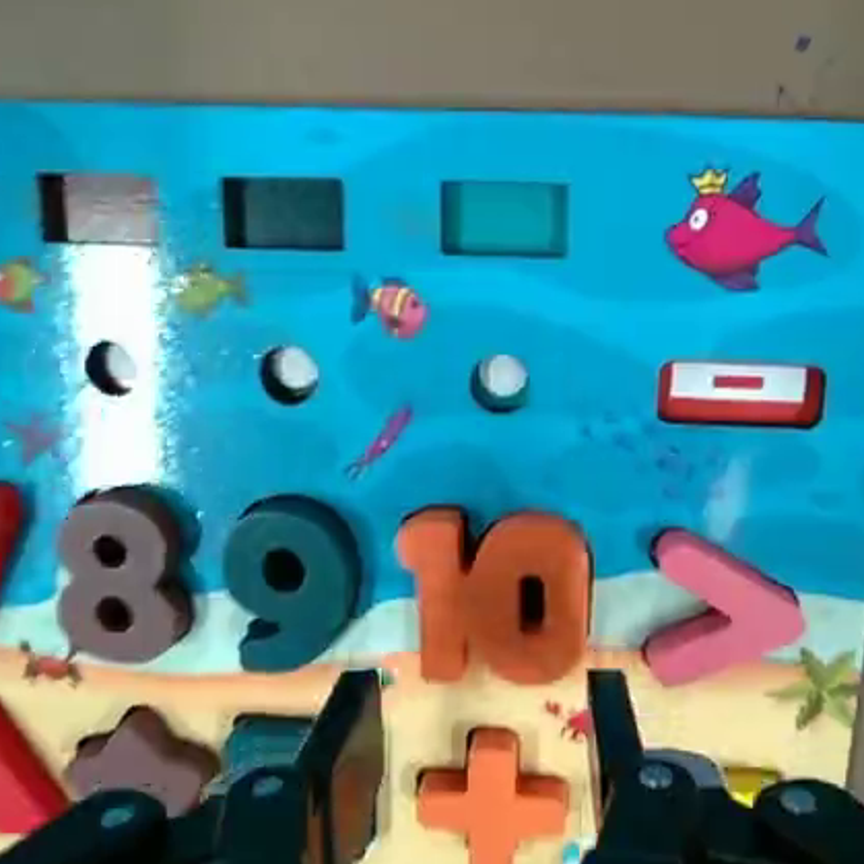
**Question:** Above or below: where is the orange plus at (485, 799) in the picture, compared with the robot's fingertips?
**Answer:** The orange plus at (485, 799) appears below the robot's fingertips in the picture.

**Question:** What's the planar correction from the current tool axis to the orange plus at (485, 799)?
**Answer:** Go 0.2 centimeters to the left and 3.4 centimeters down.

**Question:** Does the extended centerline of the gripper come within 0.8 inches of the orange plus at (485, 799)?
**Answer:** no

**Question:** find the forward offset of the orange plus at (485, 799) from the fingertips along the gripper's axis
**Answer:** 2.2 centimeters in the pointing direction.

